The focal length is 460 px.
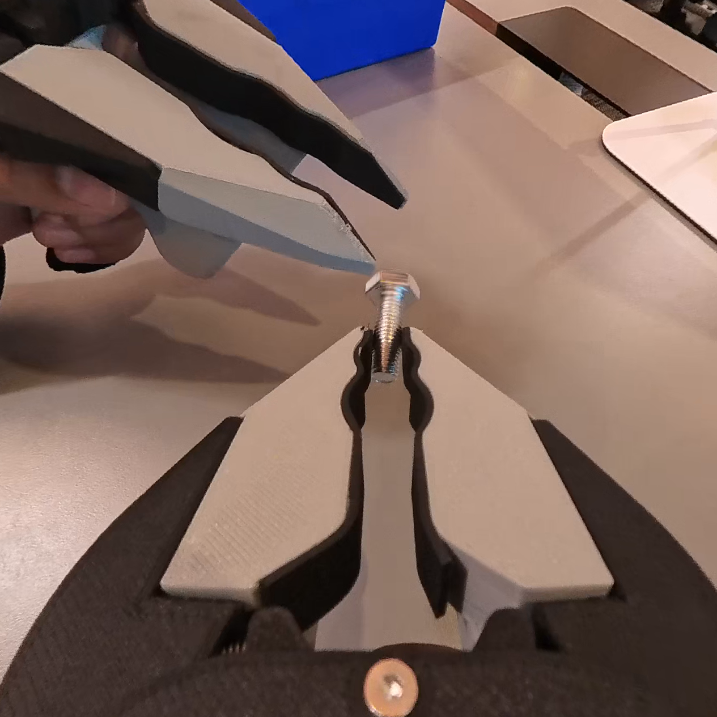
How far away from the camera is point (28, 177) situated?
0.136 meters

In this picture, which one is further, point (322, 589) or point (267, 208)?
point (267, 208)

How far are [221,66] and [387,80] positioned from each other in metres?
0.279

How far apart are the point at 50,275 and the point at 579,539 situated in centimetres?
29.1

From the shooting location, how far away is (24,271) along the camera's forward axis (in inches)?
10.46

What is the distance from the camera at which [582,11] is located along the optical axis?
1.512 ft

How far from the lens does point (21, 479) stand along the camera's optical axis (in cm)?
20.0

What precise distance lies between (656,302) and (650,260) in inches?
1.33

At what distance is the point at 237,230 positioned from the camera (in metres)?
0.135

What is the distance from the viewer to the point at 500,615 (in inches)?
2.26

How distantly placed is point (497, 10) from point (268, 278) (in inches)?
15.82

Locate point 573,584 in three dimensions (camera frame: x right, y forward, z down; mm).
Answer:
(31, 61, 32)

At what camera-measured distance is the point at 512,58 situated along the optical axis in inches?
15.92

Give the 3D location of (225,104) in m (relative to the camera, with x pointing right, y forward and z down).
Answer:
(-0.042, 0.158, -0.083)

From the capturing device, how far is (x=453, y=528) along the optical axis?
7.0 cm

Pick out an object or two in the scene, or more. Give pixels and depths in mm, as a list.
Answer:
- silver hex bolt (385, 312): 149 mm
